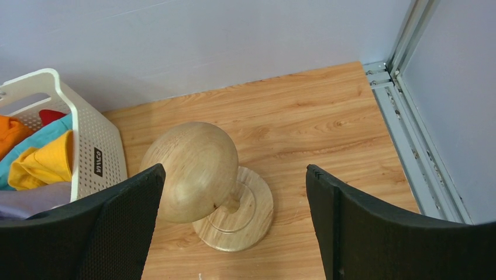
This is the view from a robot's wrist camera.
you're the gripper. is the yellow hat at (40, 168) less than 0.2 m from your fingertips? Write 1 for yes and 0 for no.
0
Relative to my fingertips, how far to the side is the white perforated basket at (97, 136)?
0.280 m to the left or so.
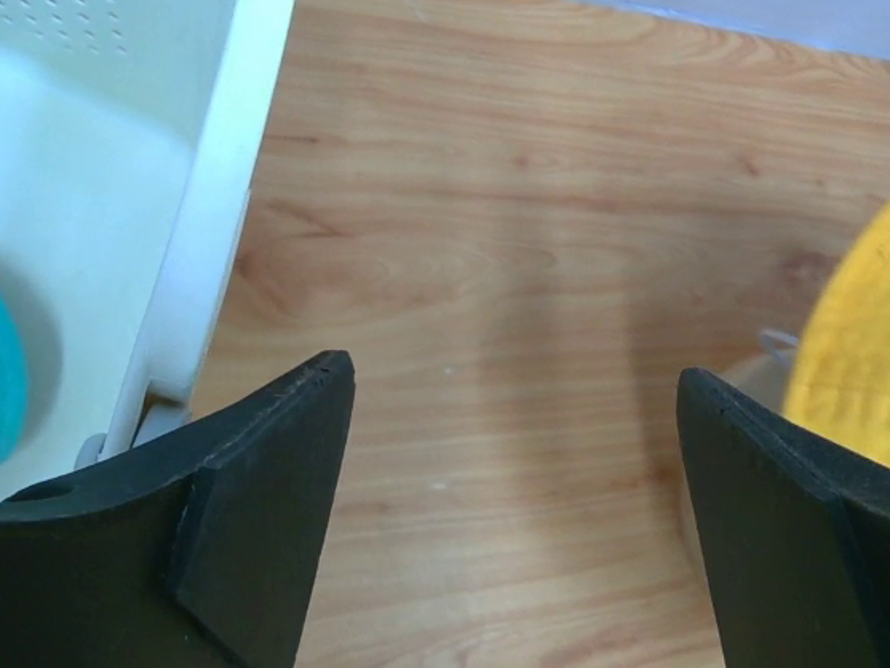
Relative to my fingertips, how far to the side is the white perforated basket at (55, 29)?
0.164 m to the left or so.
